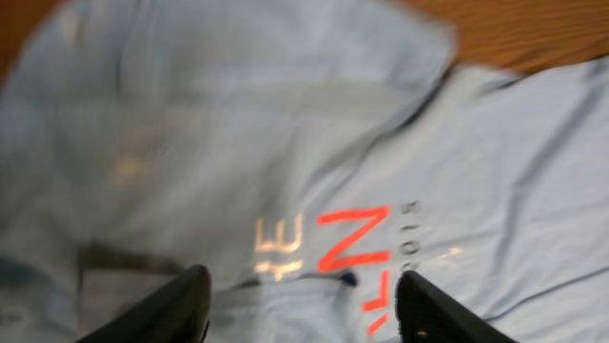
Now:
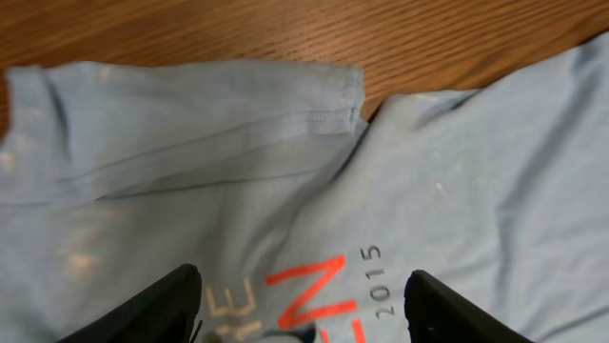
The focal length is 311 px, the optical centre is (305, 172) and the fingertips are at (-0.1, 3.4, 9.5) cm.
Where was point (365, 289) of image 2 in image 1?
[399, 242]
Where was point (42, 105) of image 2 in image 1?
out of view
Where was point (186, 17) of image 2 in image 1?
out of view
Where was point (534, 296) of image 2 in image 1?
[520, 267]
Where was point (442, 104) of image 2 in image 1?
[496, 82]
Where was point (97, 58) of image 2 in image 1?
out of view
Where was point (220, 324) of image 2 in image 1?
[261, 260]
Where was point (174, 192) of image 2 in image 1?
[247, 111]
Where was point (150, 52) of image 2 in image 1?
out of view
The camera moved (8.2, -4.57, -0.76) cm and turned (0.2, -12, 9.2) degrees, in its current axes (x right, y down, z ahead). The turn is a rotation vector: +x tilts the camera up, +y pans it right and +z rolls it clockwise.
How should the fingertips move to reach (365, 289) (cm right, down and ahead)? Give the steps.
In image 1: (399, 242)
Lens distortion: small
With the camera's turn undone = (399, 242) rotated by (-0.2, 12, -9.2) degrees = (488, 227)
Shift in x = 488 - 365 = 123 px
Pixels from centre = 488 - 305 = 183 px
Depth = (focal length * move right - pixels from centre * move ahead) / shift = (311 * 8.2 - 183 * (-0.76)) / 123 = (2550.2 - (-139.08)) / 123 = 2689.28 / 123 = 21.9 cm
Right of the camera = (x - centre x) * depth / focal length = (365 - 305) * 21.9 / 311 = 4.2 cm
Down from the camera = (y - centre y) * depth / focal length = (289 - 172) * 21.9 / 311 = 8.2 cm
Offset = (right, down, depth) - fingertips = (4.2, 8.2, 21.9) - (-0.1, 3.4, 9.5) = (4.3, 4.8, 12.4) cm
Is that point where the fingertips would close? no
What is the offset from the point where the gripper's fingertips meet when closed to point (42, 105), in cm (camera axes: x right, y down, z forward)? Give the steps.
In image 1: out of view, so can't triangulate
Depth ~ 17.3 cm
Right of the camera ~ -14.9 cm
Down from the camera ~ -3.8 cm
Offset = (right, down, depth) - fingertips = (-14.9, -3.8, 17.3) - (-0.1, 3.4, 9.5) = (-14.8, -7.2, 7.8) cm
Is that point where the fingertips would close? no
